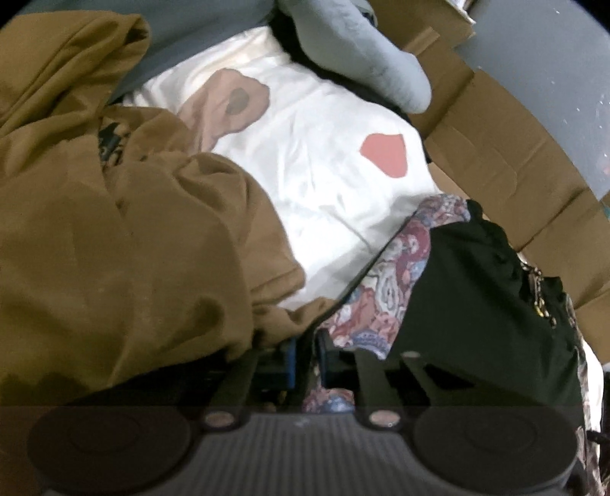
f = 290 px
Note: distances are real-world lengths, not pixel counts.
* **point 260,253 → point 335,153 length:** 13.7 cm
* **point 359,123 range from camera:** 26.7 cm
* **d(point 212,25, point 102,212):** 25.4 cm
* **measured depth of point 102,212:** 8.7 cm
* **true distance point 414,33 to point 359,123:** 30.9 cm
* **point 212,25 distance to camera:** 20.5 cm
